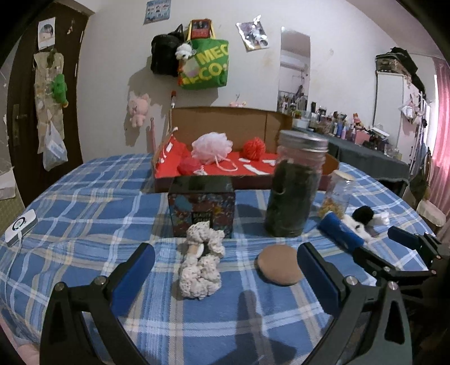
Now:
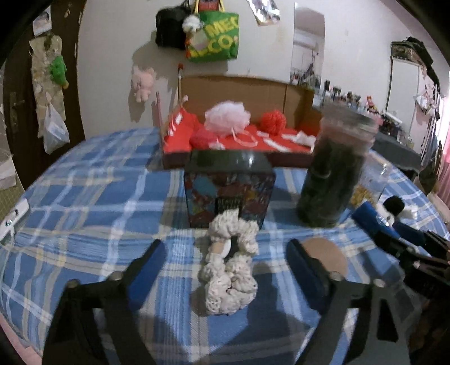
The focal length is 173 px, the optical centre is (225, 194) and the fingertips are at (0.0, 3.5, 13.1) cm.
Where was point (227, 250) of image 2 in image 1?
[201, 252]
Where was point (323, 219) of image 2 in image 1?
[285, 230]
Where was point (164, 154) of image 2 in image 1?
[156, 179]
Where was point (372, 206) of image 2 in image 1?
[337, 217]
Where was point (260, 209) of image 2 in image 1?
[227, 221]
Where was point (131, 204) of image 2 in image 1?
[128, 219]
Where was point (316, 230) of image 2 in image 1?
[278, 238]
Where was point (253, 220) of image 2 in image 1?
[221, 229]
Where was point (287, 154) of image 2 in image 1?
[260, 177]
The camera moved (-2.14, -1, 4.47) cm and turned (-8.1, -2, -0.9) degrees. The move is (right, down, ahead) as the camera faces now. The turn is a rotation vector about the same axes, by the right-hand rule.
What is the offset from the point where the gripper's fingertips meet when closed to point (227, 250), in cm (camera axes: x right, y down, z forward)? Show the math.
Match in image 1: (201, 252)
Lens distortion: small
With the camera's turn undone = (201, 252) rotated by (8.1, 2, 0.9) degrees = (207, 225)
Disparity in y = 225 - 250 = -25 px
Pixels from centre = 225 - 194 = 31 px
Depth = (focal length · move down - pixels from centre · move ahead) / disparity = (173 · (-1) - 31 · 4.47) / (-25) = (-173 - 138.57) / (-25) = -311.57 / (-25) = 12.5 cm
Right of the camera ≈ 0.2 cm
Down from the camera ≈ 4.2 cm
From the fingertips = (right, down, depth) - fingertips = (0.2, 4.2, 12.5) - (0.0, 3.5, 13.1) = (0.2, 0.7, -0.6) cm
Would the fingertips close on that exact spot? yes
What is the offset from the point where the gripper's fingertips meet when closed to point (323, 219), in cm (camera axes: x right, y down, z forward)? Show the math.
Match in image 1: (285, 230)
Lens distortion: too large to triangulate
Depth ≈ 15.8 cm
Right of the camera ≈ 10.2 cm
Down from the camera ≈ 2.6 cm
From the fingertips = (right, down, depth) - fingertips = (10.2, 2.6, 15.8) - (0.0, 3.5, 13.1) = (10.2, -0.9, 2.7) cm
Would the fingertips close on that exact spot? no
